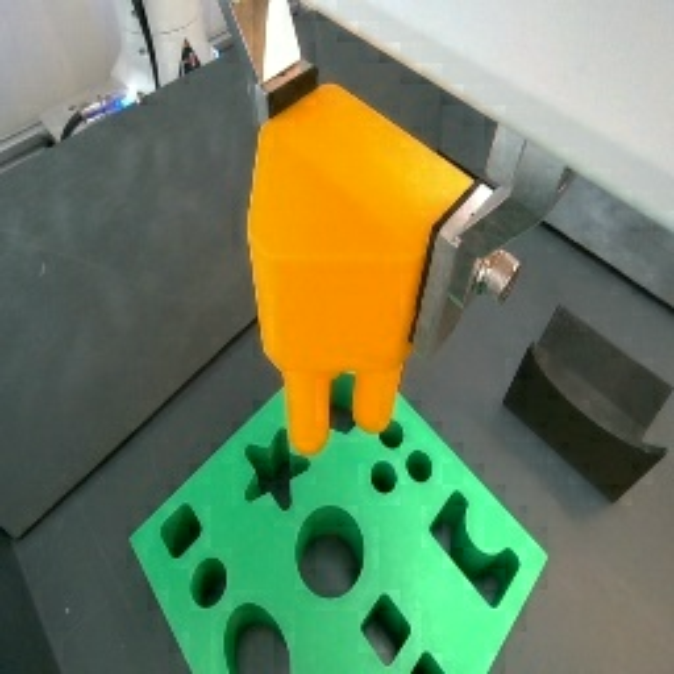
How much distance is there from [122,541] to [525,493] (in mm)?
369

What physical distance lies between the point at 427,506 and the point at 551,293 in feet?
0.989

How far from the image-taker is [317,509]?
0.327 metres

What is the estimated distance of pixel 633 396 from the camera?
1.351 feet

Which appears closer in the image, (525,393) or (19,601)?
(19,601)

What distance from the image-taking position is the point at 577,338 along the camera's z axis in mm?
437

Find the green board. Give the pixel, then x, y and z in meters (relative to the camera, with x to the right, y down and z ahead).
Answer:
(414, 559), at (0.064, 0.124, 0.308)

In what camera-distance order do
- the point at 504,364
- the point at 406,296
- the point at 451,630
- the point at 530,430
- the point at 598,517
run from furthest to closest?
the point at 504,364 > the point at 530,430 > the point at 598,517 > the point at 451,630 > the point at 406,296

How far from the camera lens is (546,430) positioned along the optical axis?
402 mm

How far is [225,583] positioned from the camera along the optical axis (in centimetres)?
33.1

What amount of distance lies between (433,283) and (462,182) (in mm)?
25

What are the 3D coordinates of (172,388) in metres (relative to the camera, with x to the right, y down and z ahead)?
(-0.163, 0.038, 0.428)

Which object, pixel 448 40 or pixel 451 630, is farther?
pixel 451 630

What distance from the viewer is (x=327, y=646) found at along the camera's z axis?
0.922 ft

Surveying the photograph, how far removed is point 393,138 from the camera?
0.129m

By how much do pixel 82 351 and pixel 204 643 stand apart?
8.62 inches

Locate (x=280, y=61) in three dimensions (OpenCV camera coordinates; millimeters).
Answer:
(-16, -68, 134)

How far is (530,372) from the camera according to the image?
0.384 meters
